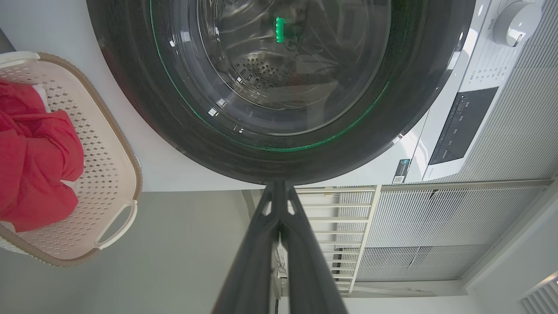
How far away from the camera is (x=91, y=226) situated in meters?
0.41

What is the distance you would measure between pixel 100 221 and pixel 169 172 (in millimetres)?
166

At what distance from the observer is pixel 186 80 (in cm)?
36.6

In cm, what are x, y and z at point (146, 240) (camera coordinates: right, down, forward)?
(-44.0, 24.2, 69.0)

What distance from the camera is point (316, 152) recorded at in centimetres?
40.7

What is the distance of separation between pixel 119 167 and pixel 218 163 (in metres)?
0.23

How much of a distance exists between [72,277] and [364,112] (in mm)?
696

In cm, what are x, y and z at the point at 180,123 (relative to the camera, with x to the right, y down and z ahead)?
(-17.7, -7.8, 37.8)

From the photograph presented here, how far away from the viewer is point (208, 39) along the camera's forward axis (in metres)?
0.35

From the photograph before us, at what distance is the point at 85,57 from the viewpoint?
1.167 feet

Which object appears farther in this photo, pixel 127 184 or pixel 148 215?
pixel 148 215

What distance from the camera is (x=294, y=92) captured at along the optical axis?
0.39m

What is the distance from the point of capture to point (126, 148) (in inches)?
16.92

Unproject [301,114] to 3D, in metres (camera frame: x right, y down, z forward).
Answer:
(0.043, -0.099, 0.406)

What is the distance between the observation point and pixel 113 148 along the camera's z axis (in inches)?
16.73

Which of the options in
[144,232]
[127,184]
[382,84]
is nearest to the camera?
[382,84]

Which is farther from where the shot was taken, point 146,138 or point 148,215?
point 148,215

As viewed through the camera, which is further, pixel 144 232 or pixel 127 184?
pixel 144 232

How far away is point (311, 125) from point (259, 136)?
10.3 cm

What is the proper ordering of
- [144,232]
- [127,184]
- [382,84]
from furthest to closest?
[144,232], [127,184], [382,84]

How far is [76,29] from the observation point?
33.5cm

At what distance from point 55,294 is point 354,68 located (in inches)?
28.57

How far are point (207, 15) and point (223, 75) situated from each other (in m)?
0.09
